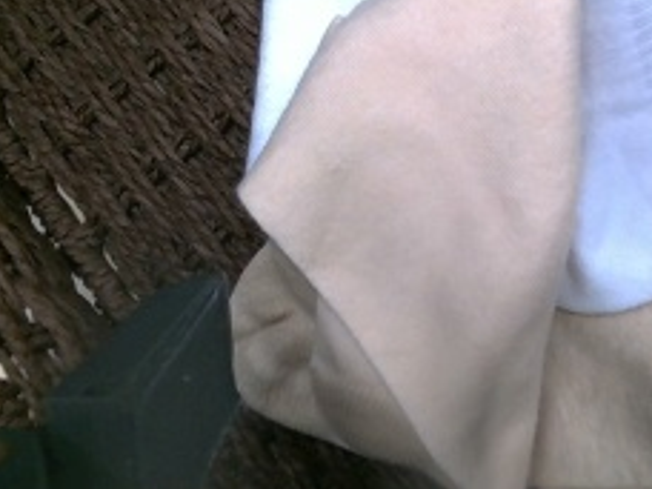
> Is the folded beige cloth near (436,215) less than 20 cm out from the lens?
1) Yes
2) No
1) Yes
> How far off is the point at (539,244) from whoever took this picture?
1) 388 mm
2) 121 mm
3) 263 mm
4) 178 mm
2) 121 mm
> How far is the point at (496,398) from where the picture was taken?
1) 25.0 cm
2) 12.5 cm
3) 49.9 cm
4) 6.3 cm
2) 12.5 cm
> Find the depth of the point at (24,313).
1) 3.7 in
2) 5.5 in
2) 5.5 in
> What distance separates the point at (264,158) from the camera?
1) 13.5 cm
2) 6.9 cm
1) 13.5 cm
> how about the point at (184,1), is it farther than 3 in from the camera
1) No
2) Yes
2) Yes
